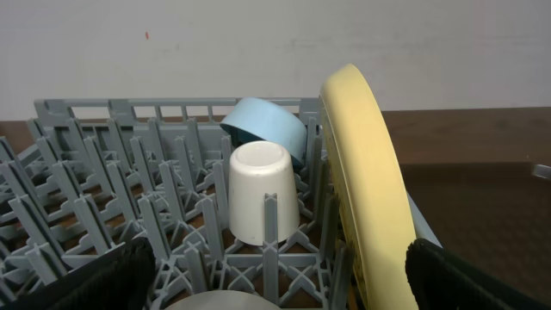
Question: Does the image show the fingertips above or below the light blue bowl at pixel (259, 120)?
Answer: Below

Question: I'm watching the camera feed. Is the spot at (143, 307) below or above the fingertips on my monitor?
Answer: Below

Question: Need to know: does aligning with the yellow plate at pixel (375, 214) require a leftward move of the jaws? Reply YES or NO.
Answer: NO

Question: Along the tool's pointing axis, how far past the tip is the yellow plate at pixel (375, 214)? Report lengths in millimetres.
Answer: About 30 millimetres

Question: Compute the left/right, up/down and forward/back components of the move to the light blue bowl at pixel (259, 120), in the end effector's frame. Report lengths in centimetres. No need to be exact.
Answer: 2 centimetres to the left, 3 centimetres down and 23 centimetres forward

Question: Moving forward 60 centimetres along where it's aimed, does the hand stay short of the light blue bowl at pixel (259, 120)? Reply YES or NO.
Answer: NO

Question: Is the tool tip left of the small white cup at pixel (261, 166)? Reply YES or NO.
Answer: NO

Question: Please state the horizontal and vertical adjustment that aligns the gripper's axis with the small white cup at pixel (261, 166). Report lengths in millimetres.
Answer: 14 millimetres to the left and 44 millimetres down

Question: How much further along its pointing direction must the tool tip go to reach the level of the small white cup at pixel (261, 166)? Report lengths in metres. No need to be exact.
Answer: About 0.14 metres

